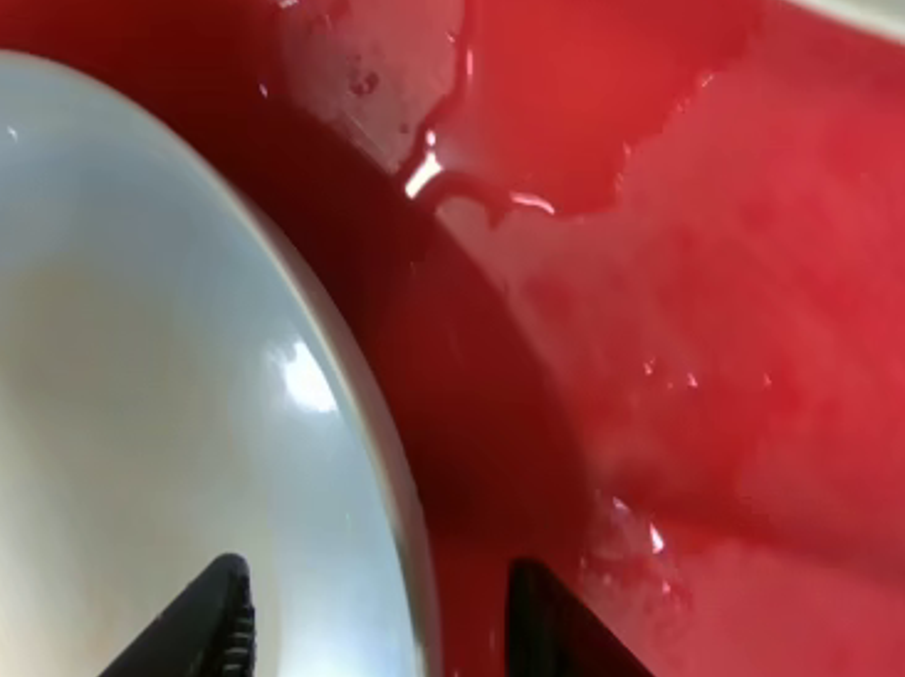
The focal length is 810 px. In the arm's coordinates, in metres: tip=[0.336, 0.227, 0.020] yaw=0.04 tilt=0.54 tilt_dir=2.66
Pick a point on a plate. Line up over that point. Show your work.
Plate: at (48, 399)
Spot straight below the gripper: (434, 535)
Offset right in the picture ≈ -0.082 m
Offset up in the picture ≈ 0.006 m
Picture right, in the arm's axes = (cos(yaw), sin(yaw)) = (cos(0.04), sin(0.04)) = (0.999, 0.040)
Picture up, in the arm's axes = (-sin(yaw), cos(yaw)) = (-0.040, 0.999)
Move = offset right * picture right + offset up * picture up = -0.082 * (0.999, 0.040) + 0.006 * (-0.040, 0.999) = (-0.082, 0.003) m
New position = tip + move = (0.336, 0.227) + (-0.082, 0.003) = (0.254, 0.230) m
Distance to move = sqrt((-0.082)^2 + 0.003^2) = 0.082 m
Lined up to begin with (within 0.02 m)? 0.082 >= 0.02, so no
